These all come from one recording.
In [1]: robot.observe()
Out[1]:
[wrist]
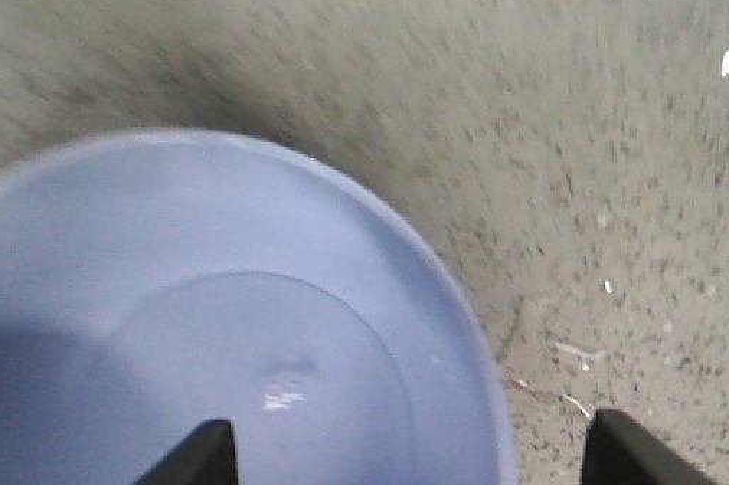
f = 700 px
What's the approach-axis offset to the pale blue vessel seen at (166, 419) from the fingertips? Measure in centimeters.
~8.2 cm

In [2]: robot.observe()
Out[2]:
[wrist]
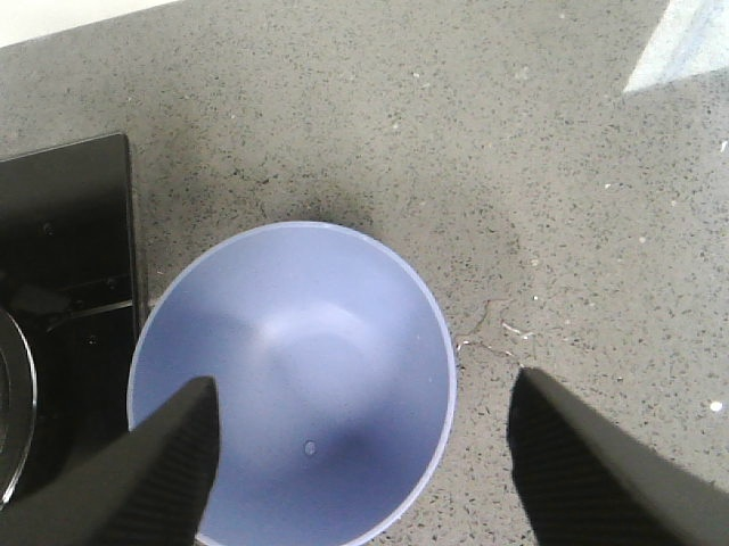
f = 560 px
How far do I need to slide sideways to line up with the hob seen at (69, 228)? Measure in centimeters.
Left 19.2 cm

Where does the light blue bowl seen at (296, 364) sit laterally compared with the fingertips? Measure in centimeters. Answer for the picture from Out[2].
Left 3.9 cm

